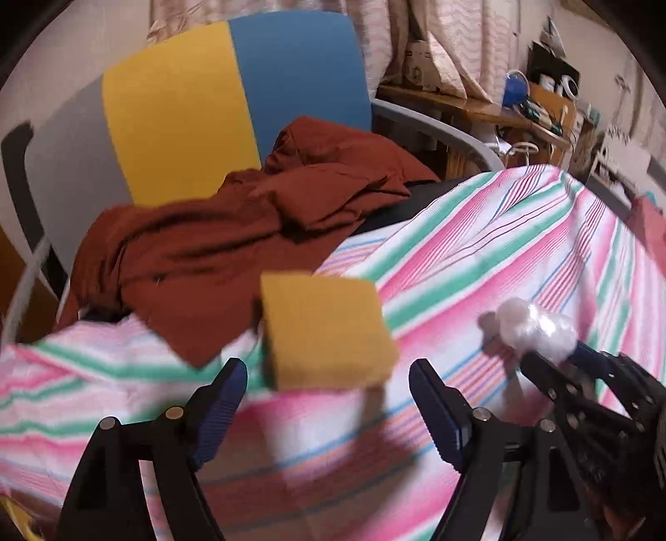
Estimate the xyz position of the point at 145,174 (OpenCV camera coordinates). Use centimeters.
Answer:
(-48.0, -30.7, 49.6)

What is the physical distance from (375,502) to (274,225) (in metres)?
0.208

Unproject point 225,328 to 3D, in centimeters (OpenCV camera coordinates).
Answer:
(-6.1, 2.3, 14.3)

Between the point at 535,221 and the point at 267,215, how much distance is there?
1.020ft

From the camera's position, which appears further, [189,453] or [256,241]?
[256,241]

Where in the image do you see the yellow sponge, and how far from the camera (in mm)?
[326,331], 120 mm

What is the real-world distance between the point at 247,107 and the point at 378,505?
757 millimetres

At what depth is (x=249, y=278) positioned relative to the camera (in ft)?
0.545

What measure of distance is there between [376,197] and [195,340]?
7.26 inches

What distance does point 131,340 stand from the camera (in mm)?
160

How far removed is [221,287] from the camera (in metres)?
0.155

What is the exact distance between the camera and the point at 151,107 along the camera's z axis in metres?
0.403

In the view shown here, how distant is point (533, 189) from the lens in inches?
10.14

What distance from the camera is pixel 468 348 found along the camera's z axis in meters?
0.151

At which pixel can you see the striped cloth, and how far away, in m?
(478,258), 0.197 m

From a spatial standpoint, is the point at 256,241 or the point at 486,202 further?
the point at 486,202

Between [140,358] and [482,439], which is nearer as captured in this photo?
[482,439]

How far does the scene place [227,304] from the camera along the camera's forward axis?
149 millimetres

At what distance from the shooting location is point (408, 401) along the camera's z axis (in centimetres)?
13.4
